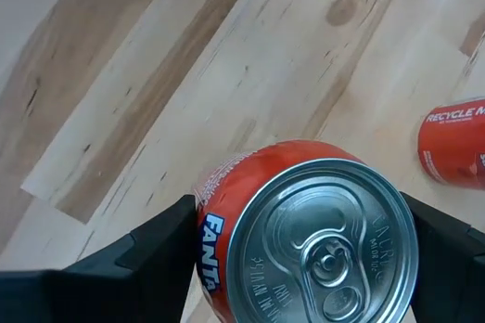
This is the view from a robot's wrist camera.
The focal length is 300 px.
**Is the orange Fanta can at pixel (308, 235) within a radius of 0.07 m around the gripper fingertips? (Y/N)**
Y.

